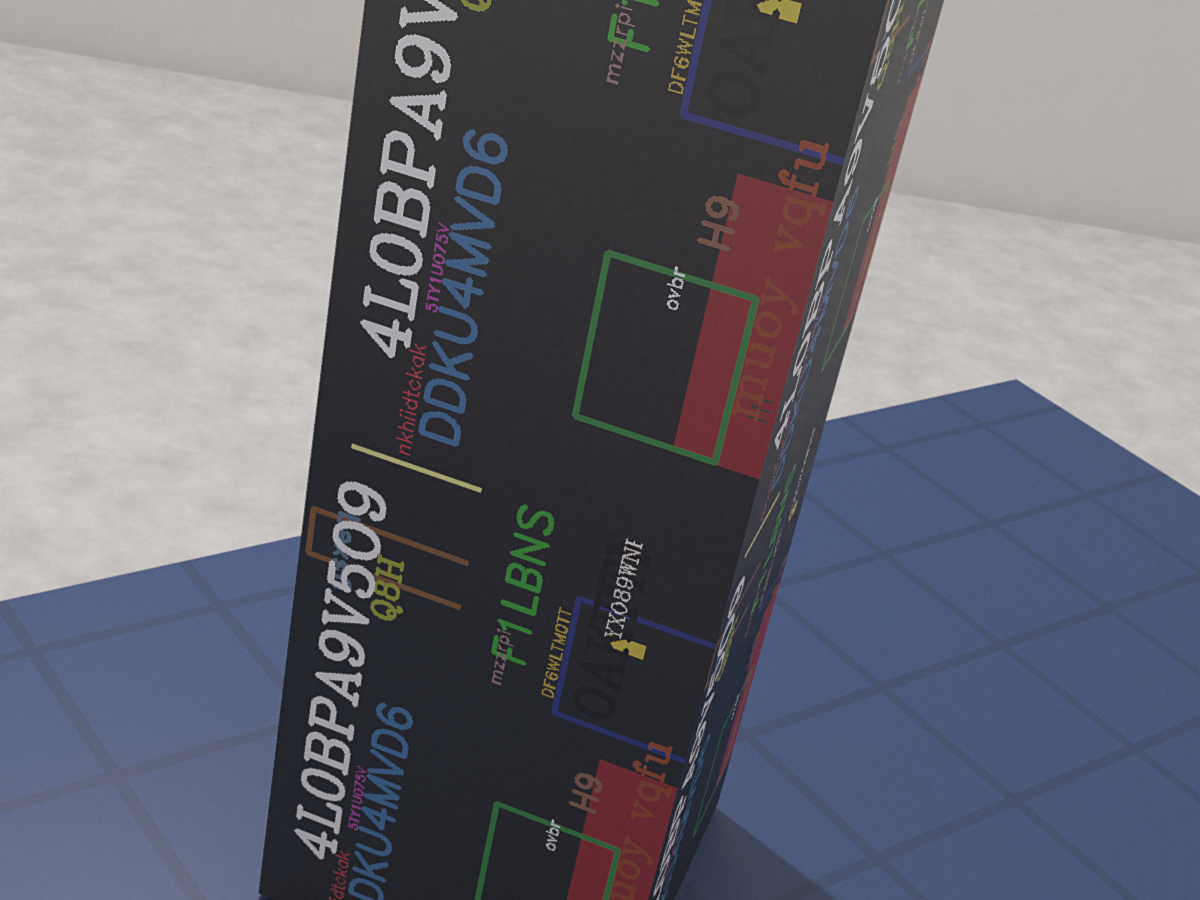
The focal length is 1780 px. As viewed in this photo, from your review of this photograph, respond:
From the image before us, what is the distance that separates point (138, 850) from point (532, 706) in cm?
9.1

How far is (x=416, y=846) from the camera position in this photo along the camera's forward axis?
300 mm

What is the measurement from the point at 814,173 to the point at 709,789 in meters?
0.144

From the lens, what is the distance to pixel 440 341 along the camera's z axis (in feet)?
0.842

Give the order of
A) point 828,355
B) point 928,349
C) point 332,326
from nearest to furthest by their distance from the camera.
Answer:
point 332,326 < point 828,355 < point 928,349

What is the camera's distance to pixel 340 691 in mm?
291

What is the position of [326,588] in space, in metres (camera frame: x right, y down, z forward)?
(-0.043, 0.022, 0.283)

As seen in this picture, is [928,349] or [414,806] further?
[928,349]

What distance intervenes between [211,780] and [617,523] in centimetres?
12.4

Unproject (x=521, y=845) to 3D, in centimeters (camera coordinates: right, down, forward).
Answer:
(-1.3, 6.5, 29.2)

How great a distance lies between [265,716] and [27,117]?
100.61 inches

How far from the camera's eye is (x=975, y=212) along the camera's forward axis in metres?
3.131

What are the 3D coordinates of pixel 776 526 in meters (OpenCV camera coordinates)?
(0.029, 0.013, 0.293)

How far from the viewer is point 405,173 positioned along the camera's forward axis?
9.72 inches

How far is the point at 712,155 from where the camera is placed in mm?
231

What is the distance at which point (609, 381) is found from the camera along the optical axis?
9.85 inches

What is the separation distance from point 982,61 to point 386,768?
290.5 cm

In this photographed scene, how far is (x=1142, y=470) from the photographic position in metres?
0.530

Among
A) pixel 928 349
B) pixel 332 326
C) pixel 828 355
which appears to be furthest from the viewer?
pixel 928 349

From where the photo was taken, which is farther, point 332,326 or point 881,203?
point 881,203

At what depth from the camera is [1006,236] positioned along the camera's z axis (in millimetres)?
3055
